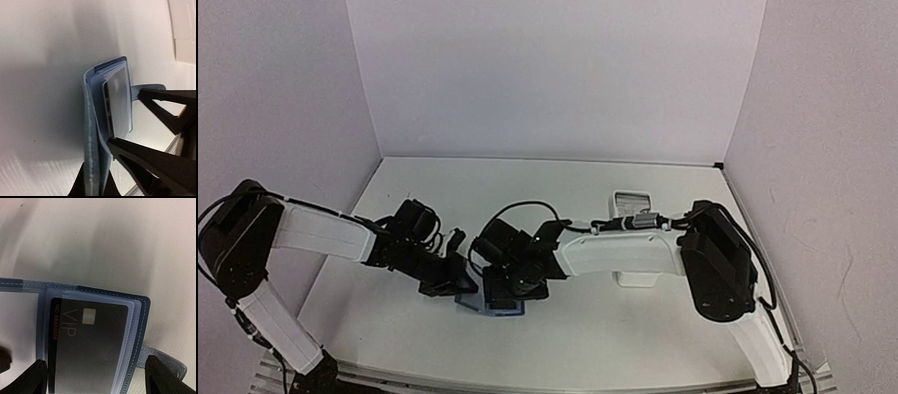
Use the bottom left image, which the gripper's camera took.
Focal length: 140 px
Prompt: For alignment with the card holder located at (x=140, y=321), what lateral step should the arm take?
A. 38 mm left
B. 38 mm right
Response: B.

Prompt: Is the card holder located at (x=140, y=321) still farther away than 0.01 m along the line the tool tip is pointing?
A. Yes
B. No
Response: A.

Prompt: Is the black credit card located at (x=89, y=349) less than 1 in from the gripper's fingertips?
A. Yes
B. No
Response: A.

